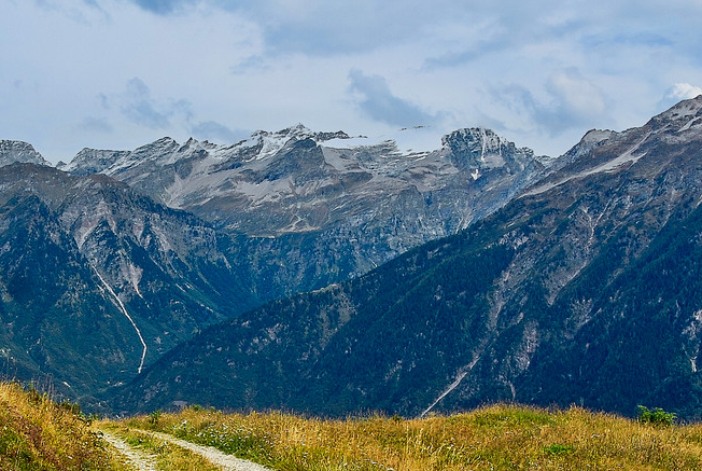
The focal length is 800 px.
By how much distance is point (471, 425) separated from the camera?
3595 centimetres

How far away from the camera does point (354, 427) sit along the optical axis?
35.9 meters

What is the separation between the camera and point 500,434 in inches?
1325

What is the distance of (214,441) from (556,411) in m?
15.8

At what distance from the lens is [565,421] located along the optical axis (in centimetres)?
3599

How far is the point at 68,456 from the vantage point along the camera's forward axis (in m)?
21.6

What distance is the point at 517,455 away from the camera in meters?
29.5

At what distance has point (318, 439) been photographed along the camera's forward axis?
32.3 m

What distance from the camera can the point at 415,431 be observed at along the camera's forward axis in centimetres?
3388

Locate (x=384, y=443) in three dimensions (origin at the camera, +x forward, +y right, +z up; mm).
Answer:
(31596, 1230, -8332)

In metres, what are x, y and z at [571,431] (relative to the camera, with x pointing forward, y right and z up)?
(34.16, 8.75, -8.24)

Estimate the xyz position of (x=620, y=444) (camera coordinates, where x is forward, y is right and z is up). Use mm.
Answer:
(30955, 9660, -7894)

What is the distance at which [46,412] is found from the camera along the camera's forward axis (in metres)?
24.7
